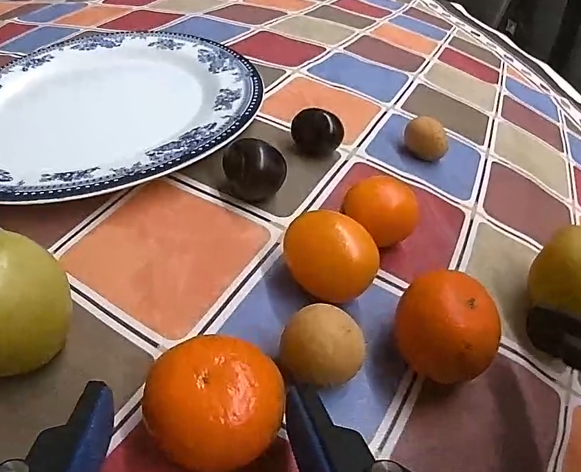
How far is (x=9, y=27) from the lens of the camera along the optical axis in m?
0.375

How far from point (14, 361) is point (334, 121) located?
186mm

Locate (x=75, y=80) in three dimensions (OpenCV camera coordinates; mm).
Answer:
(-149, -118, 264)

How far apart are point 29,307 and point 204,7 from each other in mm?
411

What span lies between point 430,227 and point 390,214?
0.141 ft

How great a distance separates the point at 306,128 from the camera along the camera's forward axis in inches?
8.55

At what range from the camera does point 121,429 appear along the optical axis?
116 millimetres

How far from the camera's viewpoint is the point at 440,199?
0.728 feet

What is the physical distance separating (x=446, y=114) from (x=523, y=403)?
220 millimetres

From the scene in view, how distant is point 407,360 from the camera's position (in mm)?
137

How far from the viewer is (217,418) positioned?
9.7cm

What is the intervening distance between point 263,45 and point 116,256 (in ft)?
0.822

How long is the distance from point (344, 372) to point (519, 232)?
0.151 meters

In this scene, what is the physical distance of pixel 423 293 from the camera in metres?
0.136

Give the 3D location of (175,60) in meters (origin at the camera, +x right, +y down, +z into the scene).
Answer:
(-0.079, -0.133, 0.288)

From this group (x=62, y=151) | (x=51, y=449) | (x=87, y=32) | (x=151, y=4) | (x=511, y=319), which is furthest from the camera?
(x=151, y=4)

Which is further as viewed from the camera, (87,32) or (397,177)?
(87,32)

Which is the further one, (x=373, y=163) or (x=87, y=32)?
(x=87, y=32)

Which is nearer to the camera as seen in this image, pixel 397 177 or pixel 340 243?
pixel 340 243

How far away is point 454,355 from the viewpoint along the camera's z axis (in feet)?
0.413

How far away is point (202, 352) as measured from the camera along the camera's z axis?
0.107 metres

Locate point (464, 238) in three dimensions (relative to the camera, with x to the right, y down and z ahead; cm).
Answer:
(8.9, -0.1, 20.4)

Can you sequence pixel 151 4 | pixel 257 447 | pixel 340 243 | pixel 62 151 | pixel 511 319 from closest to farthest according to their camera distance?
1. pixel 257 447
2. pixel 340 243
3. pixel 511 319
4. pixel 62 151
5. pixel 151 4
